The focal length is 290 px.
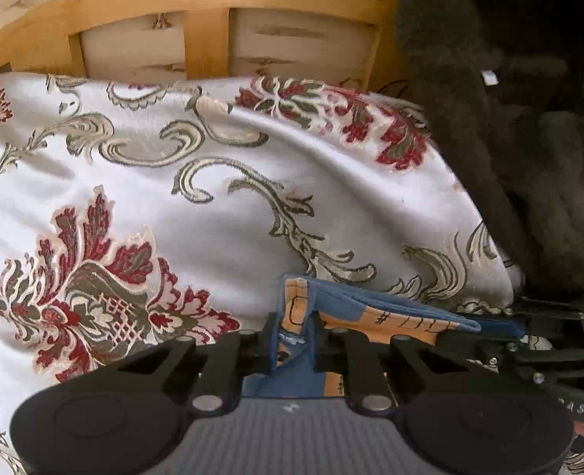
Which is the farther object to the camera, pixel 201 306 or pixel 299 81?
pixel 299 81

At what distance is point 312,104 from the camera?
16.6 cm

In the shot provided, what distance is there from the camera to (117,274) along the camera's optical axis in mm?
141

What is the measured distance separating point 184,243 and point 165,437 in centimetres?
11.5

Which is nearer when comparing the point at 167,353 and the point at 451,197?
the point at 167,353

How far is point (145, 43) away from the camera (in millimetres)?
232

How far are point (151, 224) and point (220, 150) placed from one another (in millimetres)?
56

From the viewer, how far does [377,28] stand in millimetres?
218

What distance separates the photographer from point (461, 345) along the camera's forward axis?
14.0cm

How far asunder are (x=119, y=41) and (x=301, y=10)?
0.660 ft

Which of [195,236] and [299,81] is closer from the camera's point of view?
[195,236]

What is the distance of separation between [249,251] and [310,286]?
0.141 feet

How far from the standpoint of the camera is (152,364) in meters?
0.074

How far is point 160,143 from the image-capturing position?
6.35 inches

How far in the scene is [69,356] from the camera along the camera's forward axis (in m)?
0.128

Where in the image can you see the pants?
(371, 316)

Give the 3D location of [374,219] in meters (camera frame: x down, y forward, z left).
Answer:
(-0.010, 0.162, -0.047)

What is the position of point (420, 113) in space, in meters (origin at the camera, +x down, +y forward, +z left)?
(-0.084, 0.168, -0.085)
